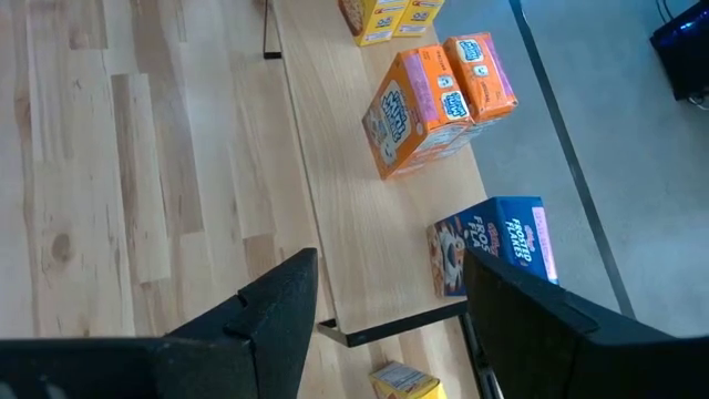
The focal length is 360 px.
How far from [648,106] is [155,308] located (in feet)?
8.612

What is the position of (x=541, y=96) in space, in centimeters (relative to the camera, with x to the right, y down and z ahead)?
(93.8, -53.7, 187.3)

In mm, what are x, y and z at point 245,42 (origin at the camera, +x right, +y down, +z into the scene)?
(-177, -238, 542)

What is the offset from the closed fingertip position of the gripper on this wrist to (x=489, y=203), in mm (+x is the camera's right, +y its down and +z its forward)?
(87, -16, 168)

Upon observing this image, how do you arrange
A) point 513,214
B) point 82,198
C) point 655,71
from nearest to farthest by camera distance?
point 513,214, point 82,198, point 655,71

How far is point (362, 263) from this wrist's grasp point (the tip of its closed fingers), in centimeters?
24.6

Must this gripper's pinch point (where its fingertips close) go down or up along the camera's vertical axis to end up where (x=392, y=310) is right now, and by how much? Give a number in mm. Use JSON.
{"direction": "down", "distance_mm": 89}

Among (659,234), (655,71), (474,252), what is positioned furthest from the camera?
(655,71)

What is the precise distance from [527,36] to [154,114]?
81.37 inches

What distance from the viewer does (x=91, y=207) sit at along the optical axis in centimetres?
42.9

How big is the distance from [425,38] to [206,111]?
0.311 metres

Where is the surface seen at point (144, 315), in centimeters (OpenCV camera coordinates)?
(-25.4, 13.5, 41.6)

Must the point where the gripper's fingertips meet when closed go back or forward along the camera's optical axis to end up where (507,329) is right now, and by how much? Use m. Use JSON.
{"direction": "back", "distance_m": 0.030}

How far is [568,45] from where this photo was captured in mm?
2038

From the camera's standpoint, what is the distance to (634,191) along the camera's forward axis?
6.147ft

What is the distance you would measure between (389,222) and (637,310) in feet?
6.187

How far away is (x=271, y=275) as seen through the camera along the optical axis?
0.085 meters

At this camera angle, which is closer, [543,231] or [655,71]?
[543,231]

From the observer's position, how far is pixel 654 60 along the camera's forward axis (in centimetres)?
220.4

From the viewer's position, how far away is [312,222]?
49.9 cm

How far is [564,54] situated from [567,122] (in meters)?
0.434

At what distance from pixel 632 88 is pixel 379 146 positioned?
2403mm

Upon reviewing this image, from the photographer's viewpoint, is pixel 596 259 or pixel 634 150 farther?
pixel 634 150

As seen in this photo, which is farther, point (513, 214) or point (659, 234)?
point (659, 234)

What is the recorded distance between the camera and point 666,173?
6.486 feet

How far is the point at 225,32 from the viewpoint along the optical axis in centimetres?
53.7

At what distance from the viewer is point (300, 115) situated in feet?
1.228
